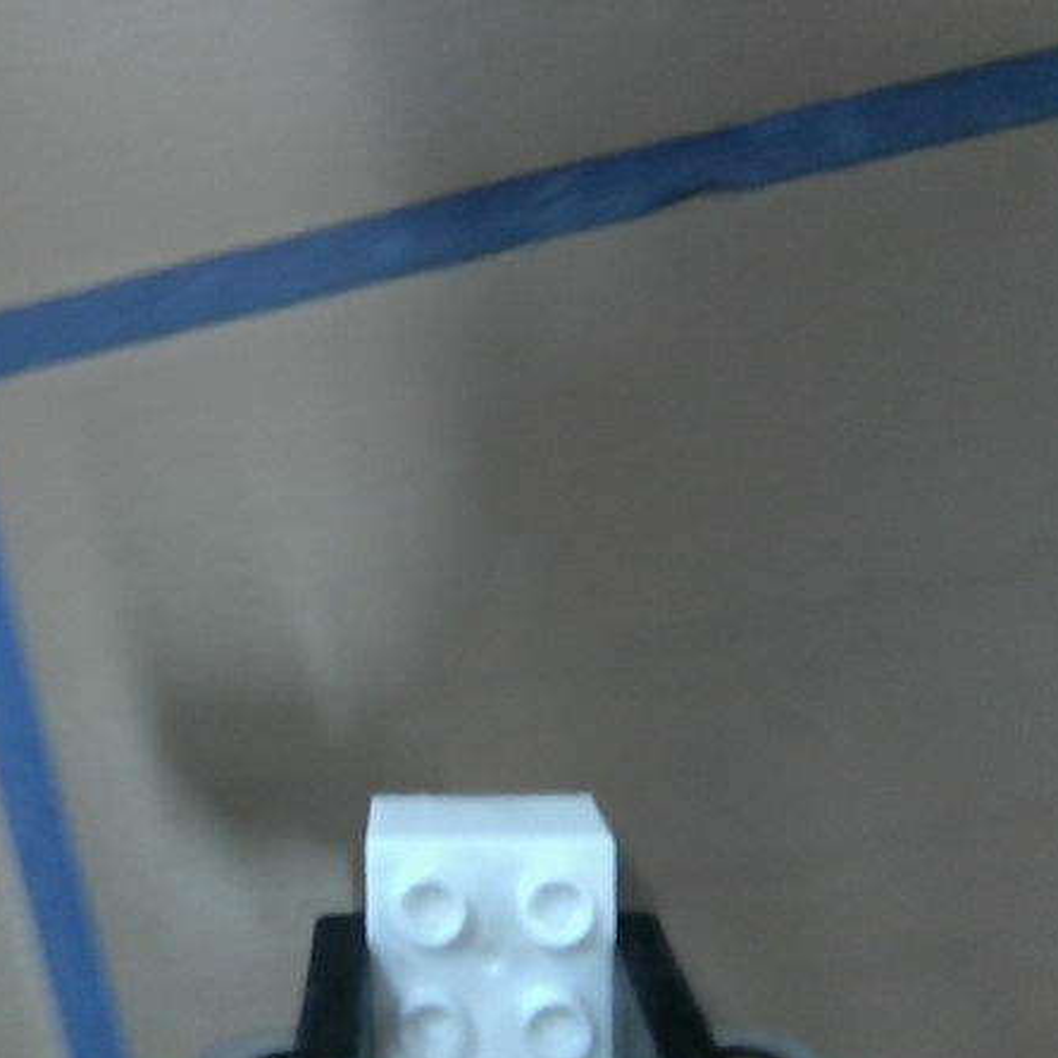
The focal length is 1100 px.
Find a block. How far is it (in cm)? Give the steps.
Location: (492, 887)
Edges: (368, 935), (613, 935)
Apparent span = 613 - 368 = 245 px
Physical span: about 3.3 cm
Distance from the camera = focal length * physical span / apparent span = 1100 * 3.3 / 245 = 14.8 cm
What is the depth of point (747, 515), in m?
0.188
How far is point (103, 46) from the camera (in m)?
0.186
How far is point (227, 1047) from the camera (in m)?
0.200
